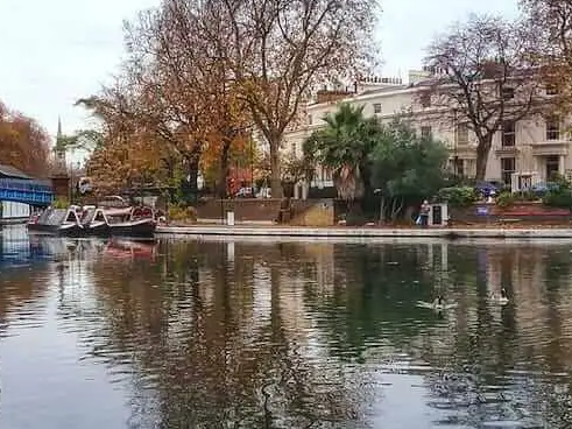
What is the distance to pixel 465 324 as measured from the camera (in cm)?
1787

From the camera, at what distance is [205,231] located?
164 feet

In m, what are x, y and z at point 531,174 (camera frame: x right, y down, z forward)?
(17.41, -2.85, 65.09)

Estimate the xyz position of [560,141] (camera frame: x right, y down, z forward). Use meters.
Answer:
(19.20, -5.09, 64.35)

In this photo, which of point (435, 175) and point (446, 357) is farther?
point (435, 175)

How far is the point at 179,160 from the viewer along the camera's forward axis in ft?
211

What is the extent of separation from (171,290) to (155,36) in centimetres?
3536

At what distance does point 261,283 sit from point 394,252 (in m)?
12.3

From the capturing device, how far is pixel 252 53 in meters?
52.4

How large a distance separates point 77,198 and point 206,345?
5552cm

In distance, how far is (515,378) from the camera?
43.2 ft

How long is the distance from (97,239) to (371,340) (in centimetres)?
3624

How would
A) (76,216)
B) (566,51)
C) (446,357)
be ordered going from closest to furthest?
(446,357) < (566,51) < (76,216)

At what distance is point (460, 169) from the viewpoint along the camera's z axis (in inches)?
2757

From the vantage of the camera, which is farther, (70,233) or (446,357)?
(70,233)

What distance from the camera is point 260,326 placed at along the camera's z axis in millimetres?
17755

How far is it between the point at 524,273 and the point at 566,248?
36.0ft

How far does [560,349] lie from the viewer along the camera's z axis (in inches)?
602

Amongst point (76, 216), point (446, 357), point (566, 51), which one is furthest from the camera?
point (76, 216)

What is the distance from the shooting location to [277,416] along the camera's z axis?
11099 mm

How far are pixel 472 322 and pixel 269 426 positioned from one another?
27.7 ft

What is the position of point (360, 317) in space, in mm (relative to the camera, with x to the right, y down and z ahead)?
(1556, 2159, 18942)
